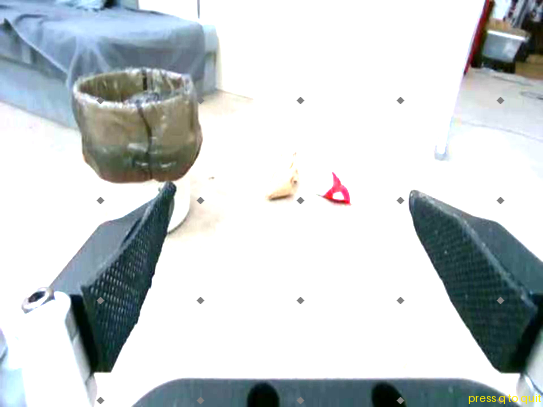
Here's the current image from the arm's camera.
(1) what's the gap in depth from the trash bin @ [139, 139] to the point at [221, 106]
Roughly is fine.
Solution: 91 centimeters
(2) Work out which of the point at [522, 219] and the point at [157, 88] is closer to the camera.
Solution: the point at [157, 88]
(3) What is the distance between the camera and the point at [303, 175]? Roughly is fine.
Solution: 99 centimeters
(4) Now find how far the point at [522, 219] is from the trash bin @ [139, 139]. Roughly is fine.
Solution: 114 centimeters
